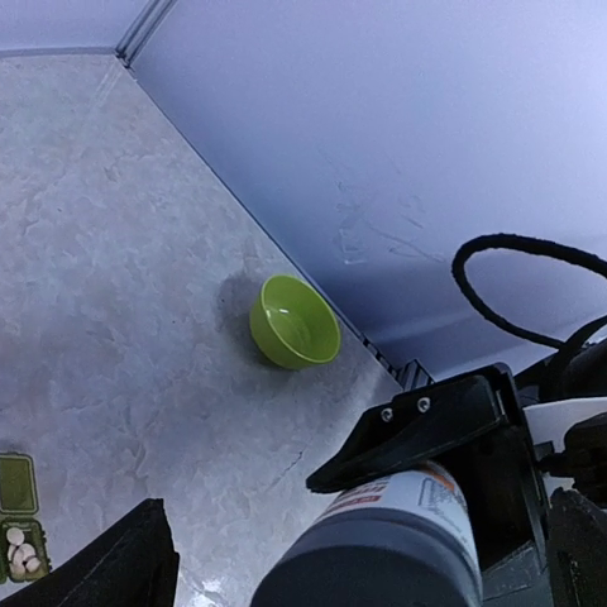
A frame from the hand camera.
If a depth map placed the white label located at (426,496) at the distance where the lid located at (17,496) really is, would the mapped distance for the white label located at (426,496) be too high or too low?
too high

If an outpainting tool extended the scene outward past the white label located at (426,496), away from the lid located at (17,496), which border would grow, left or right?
right

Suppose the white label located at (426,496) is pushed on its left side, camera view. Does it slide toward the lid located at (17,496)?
no

